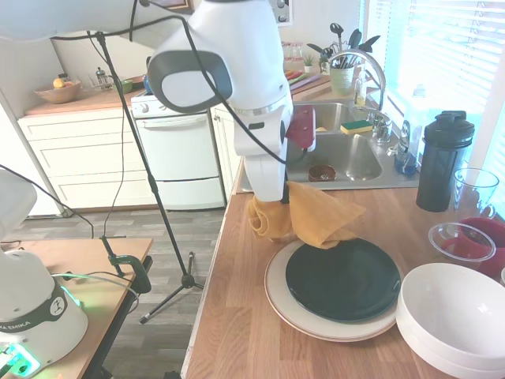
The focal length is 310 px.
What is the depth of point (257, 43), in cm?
35.3
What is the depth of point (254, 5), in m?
0.338
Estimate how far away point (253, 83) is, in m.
0.383
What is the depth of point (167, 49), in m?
0.366
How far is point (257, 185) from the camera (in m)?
0.427
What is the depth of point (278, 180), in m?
0.417
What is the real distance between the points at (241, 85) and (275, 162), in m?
0.107
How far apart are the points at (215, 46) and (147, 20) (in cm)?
15.7
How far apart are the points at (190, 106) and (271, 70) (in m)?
0.112
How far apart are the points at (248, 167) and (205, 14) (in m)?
0.188
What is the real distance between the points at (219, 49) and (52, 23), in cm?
21.4
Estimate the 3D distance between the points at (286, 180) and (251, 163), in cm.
14.3
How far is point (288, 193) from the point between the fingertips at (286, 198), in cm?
3.1
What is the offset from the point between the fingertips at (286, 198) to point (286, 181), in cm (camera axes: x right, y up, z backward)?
-0.3, 3.2, 3.9
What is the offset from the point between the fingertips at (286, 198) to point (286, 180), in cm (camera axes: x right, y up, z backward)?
-0.3, 3.3, 3.8
